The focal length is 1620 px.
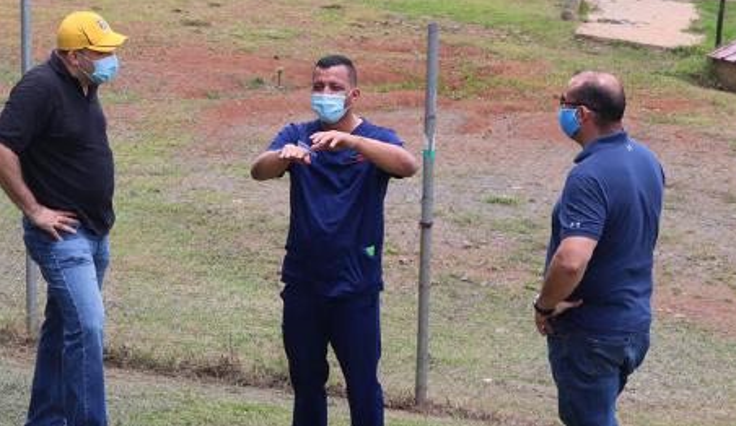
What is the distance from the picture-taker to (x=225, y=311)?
1014 centimetres

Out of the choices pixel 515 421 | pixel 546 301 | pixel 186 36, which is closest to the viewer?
pixel 546 301

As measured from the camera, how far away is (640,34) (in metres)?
19.7

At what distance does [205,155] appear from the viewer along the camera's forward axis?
14080 mm

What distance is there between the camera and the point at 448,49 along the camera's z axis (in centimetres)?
1845

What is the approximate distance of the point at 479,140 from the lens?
1496 cm

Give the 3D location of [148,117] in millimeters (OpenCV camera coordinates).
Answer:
(-2070, -900, 15217)

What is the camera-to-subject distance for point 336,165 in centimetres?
667

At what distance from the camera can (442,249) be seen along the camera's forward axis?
11.9 m

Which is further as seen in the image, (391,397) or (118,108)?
(118,108)

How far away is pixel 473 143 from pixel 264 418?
7070 mm

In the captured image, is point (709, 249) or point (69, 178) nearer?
point (69, 178)

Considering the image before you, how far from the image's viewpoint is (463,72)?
1746cm

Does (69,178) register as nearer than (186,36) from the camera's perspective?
Yes

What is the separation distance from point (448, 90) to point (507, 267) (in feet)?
18.1

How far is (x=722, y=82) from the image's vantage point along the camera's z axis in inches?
689

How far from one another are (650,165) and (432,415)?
3002 mm

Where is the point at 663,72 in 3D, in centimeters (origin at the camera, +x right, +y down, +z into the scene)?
(329, -157, 1814)

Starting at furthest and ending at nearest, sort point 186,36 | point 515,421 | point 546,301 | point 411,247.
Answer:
point 186,36 → point 411,247 → point 515,421 → point 546,301

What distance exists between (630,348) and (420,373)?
2720mm

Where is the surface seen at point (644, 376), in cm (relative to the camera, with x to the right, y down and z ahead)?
(162, 96, 962)

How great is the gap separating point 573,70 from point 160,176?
617 cm

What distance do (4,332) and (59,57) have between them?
10.5ft
